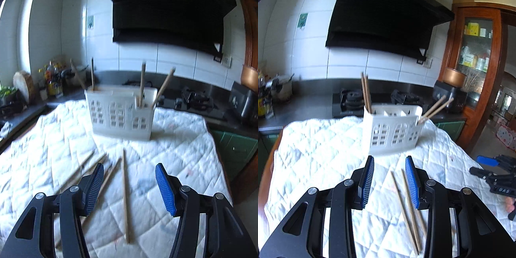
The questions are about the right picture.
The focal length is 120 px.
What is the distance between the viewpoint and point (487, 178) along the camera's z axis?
15.9cm

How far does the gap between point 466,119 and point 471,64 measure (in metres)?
0.589

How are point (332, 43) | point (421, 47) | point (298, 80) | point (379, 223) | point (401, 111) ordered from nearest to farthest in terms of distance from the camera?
point (379, 223) < point (401, 111) < point (332, 43) < point (298, 80) < point (421, 47)

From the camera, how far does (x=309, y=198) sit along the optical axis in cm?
5.5

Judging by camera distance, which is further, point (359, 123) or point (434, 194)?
point (359, 123)

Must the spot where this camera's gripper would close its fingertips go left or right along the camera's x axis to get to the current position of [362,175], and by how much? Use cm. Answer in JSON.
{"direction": "left", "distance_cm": 2.0}

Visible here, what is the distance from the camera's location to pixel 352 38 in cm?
70.9

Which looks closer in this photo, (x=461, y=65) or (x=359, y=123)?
(x=359, y=123)

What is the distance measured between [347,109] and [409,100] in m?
0.487

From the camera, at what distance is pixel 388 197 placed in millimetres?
260

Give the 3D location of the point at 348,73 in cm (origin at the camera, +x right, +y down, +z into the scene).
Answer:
(-32.4, -46.0, 91.5)

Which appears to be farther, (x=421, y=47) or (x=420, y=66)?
(x=420, y=66)

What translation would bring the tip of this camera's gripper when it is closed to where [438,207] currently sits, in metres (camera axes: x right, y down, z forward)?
(0.026, 0.009, -0.078)

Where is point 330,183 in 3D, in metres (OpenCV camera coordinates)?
(-0.142, 0.136, 0.260)

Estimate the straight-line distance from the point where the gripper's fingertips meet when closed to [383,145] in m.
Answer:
0.232

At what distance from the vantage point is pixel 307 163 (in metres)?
0.292

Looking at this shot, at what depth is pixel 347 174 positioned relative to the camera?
296 mm

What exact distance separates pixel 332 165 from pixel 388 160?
169mm

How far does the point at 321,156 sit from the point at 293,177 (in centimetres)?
11.5

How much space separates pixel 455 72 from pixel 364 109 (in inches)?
36.08

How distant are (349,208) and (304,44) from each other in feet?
3.586

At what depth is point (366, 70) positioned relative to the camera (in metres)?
0.960

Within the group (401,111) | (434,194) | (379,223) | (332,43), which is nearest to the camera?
(434,194)

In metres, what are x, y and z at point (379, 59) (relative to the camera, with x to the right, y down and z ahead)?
(-0.070, -0.603, 0.938)

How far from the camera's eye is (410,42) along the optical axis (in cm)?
85.9

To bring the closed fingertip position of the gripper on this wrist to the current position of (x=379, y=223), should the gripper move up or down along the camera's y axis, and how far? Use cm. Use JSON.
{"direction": "down", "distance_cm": 16.2}

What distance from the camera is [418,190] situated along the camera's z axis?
0.232ft
